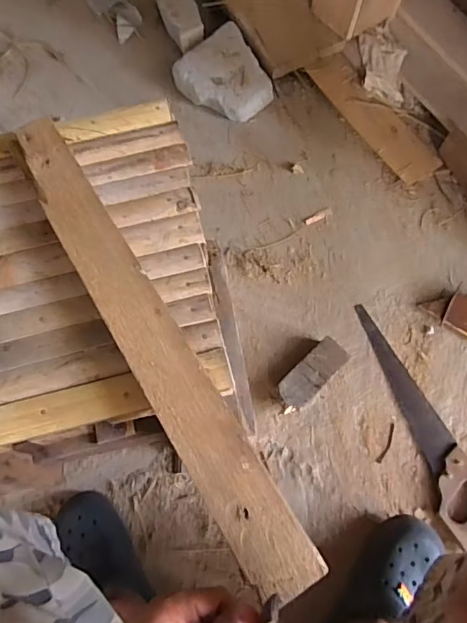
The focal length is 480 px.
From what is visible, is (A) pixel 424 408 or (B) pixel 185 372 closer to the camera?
(B) pixel 185 372

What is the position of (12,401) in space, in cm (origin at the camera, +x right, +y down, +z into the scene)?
(-21.3, 8.6, 46.1)

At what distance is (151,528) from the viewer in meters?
0.78

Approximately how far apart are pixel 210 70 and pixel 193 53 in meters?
0.07

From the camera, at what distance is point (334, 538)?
76.5 centimetres

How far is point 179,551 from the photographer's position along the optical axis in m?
0.76

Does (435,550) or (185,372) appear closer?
(185,372)

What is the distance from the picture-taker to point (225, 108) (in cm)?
105.3

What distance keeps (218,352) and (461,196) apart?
75.3 centimetres

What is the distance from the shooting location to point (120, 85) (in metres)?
1.14

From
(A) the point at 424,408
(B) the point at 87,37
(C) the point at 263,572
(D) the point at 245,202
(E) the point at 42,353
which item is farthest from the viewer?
(B) the point at 87,37

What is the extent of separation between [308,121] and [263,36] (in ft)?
0.75

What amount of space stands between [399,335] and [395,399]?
119 millimetres

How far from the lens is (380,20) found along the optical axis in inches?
42.93

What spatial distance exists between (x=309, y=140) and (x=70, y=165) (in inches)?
26.54

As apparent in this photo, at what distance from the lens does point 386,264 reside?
0.94 meters

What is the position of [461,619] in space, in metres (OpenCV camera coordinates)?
(0.115, 0.155, 0.241)

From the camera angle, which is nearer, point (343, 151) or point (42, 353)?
point (42, 353)

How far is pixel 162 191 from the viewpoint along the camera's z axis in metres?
0.55

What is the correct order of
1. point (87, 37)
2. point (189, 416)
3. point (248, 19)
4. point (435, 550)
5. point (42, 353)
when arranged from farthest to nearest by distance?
1. point (87, 37)
2. point (248, 19)
3. point (435, 550)
4. point (42, 353)
5. point (189, 416)

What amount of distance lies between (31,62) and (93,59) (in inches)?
6.07

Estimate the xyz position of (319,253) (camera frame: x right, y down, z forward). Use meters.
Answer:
(0.171, -0.115, 0.950)

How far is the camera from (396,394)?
851 mm
